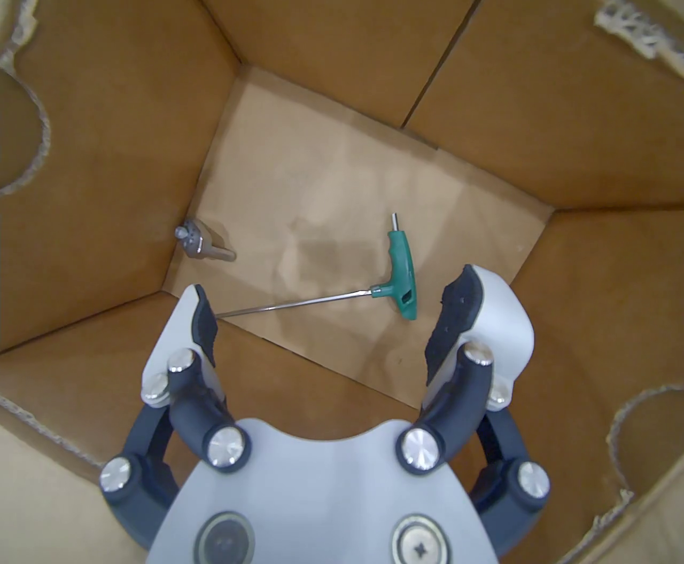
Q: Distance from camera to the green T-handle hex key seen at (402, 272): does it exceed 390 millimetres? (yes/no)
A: No
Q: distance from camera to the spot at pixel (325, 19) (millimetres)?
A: Approximately 127 millimetres.
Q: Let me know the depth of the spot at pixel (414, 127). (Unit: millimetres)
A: About 193 millimetres from the camera.
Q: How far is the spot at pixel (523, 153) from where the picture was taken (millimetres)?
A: It's 160 millimetres away.
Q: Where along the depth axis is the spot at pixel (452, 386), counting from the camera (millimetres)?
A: Depth: 72 millimetres.
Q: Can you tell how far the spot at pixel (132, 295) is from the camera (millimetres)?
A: Somewhere near 210 millimetres.
